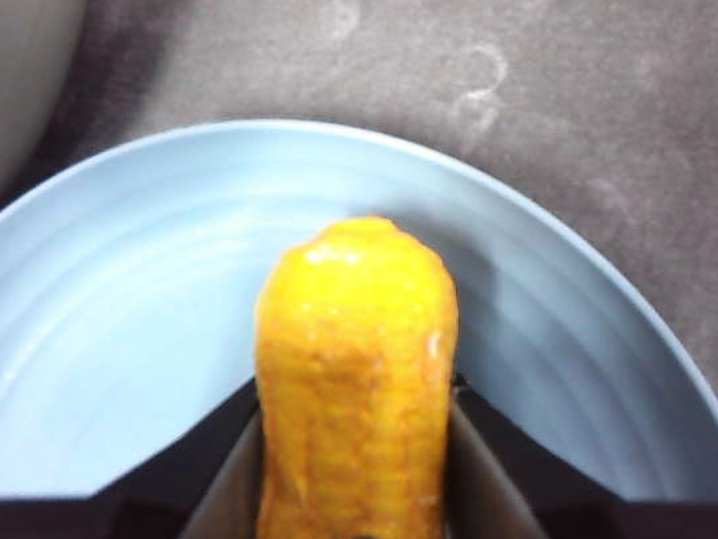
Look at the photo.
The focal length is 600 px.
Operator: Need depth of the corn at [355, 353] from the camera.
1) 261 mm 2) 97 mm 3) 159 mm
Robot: 2
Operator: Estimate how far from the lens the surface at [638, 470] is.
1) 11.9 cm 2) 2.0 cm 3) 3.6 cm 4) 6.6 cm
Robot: 1
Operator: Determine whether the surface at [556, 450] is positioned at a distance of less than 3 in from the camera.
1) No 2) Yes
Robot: 1
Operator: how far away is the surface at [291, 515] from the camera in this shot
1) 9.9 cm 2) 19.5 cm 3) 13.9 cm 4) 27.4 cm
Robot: 1
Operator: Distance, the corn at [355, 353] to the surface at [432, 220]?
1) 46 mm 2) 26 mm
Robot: 1
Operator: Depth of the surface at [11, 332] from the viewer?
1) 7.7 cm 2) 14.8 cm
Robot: 2
